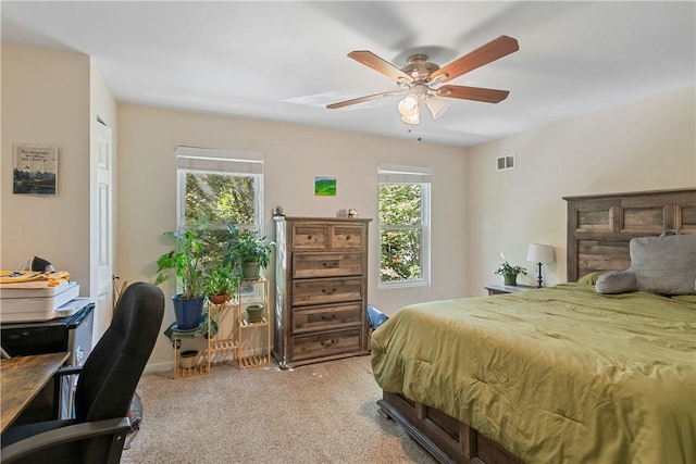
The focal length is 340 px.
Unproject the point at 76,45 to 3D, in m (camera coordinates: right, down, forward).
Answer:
(-1.65, -1.13, 2.07)

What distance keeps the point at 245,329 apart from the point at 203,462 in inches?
64.1

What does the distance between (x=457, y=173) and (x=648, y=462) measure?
398cm

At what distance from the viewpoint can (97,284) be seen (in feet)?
7.68

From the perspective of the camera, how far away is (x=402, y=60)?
2.24 metres

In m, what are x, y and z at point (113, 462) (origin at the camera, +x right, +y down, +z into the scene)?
(-0.77, 0.76, 1.13)

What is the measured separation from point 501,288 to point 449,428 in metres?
2.16

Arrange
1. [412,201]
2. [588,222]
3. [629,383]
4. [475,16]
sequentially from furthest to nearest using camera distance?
[412,201]
[588,222]
[475,16]
[629,383]

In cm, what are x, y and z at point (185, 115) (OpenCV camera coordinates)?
(-156, -112, 328)

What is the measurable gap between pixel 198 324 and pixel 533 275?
3.52 metres

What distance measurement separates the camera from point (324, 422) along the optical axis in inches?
91.2

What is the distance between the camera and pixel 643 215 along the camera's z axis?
2.83 metres

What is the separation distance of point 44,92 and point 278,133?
76.2 inches

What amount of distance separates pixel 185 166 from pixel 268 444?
2.51 metres

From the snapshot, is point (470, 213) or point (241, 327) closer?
point (241, 327)

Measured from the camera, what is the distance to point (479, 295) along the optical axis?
15.0 ft

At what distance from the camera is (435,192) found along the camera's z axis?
14.9 feet

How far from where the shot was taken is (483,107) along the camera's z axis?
3121mm

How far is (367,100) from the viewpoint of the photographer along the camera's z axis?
226 cm

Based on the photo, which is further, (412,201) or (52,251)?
(412,201)

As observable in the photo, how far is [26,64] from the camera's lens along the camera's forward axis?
2.06 meters

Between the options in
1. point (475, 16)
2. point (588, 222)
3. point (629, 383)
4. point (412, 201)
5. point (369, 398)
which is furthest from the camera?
point (412, 201)

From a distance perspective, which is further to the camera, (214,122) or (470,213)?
(470,213)
